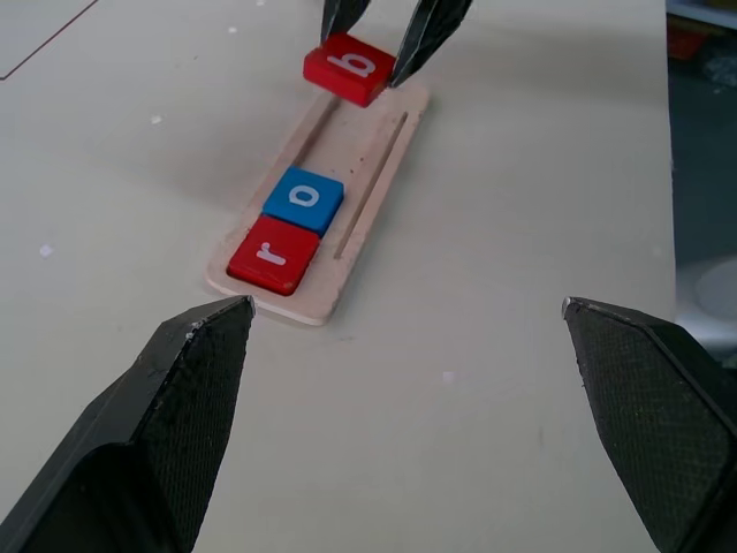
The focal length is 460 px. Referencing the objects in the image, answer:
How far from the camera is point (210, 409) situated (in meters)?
0.08

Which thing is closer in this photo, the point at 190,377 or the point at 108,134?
the point at 190,377

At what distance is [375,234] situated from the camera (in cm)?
22.0

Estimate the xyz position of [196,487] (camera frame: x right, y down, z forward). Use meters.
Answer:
(-0.027, 0.033, 0.071)

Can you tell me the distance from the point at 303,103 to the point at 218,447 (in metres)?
0.23

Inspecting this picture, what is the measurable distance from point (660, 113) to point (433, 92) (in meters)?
0.14

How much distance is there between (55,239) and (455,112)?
8.64 inches

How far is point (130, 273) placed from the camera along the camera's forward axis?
0.665ft

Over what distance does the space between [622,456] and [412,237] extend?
150 millimetres

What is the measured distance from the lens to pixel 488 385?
0.608 ft

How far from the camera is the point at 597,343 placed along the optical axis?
8.9cm

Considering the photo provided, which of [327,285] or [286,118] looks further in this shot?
[286,118]

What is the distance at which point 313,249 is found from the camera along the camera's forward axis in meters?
0.20

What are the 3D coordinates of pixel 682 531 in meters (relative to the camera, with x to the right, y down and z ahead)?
(0.046, 0.037, 0.065)

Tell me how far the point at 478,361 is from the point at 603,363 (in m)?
0.10

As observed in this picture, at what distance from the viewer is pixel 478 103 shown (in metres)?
0.27

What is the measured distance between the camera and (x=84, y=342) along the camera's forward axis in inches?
7.30

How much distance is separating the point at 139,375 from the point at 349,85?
150mm

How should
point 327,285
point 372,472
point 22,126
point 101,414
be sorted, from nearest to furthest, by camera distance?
point 101,414 → point 372,472 → point 327,285 → point 22,126

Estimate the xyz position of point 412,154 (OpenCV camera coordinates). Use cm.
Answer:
(2.5, -6.7, 24.8)

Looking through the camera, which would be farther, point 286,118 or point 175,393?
point 286,118

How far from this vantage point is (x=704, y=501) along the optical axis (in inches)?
2.40

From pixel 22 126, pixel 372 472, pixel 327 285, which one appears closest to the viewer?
pixel 372 472
